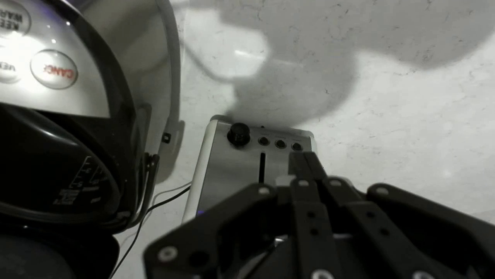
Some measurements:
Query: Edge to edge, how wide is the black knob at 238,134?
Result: 29 millimeters
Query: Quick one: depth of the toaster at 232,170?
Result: 329 millimeters
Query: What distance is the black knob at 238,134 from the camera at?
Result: 347 millimeters
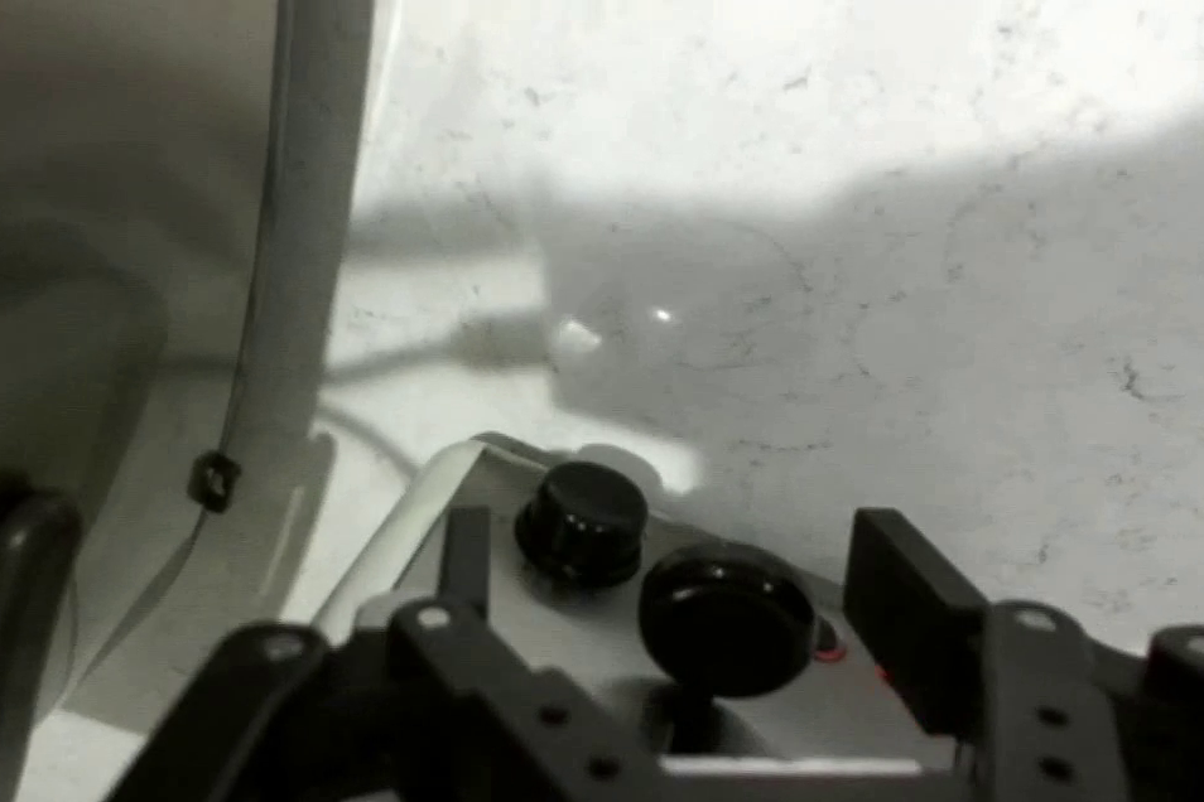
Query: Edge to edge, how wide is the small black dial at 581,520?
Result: 26 millimeters
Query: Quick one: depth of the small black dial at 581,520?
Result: 195 millimeters
